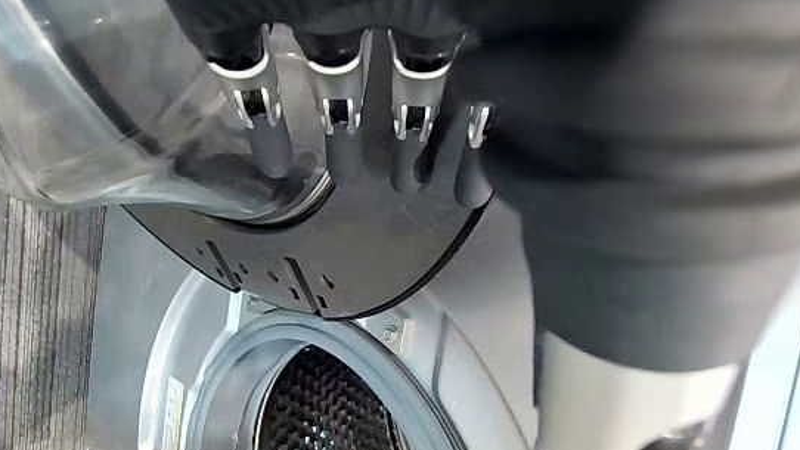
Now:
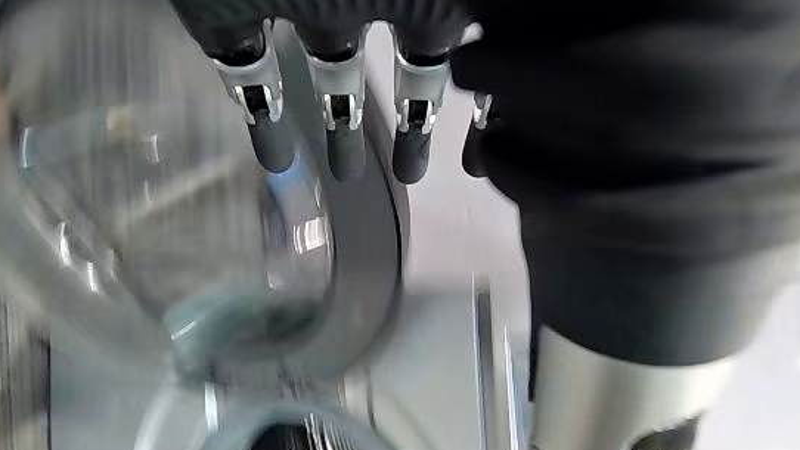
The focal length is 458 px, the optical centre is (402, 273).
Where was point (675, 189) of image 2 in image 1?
on the gripper
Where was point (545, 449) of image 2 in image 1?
on the gripper
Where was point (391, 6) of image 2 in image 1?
on the gripper
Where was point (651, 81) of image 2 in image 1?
on the gripper
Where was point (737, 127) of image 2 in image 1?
on the gripper
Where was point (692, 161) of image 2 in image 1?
on the gripper
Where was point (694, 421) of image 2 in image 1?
on the gripper
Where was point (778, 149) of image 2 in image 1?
on the gripper
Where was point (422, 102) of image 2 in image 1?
on the gripper
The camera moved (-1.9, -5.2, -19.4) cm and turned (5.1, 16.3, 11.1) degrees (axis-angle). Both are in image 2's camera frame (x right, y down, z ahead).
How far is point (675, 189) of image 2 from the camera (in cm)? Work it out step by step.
Same point in image 1: it moves with the camera, so can't triangulate
Depth by eye ~ 5.7 cm
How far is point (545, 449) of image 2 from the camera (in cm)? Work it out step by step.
Same point in image 1: it moves with the camera, so can't triangulate
Depth by eye ~ 9.3 cm
